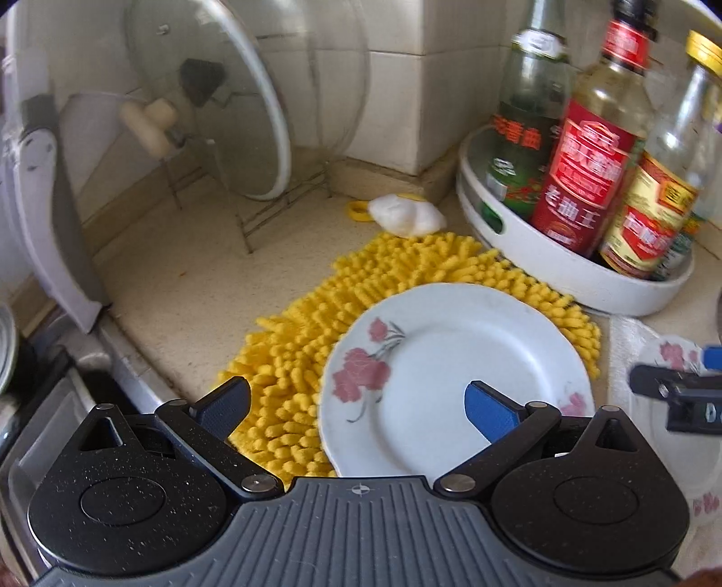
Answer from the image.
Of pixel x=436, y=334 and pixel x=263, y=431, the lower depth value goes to pixel x=263, y=431.
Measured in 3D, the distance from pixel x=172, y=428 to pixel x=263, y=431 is 119 mm.
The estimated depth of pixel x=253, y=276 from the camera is 294 mm.
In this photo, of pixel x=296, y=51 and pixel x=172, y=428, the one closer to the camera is pixel x=172, y=428.
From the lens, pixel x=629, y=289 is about 208 mm away.
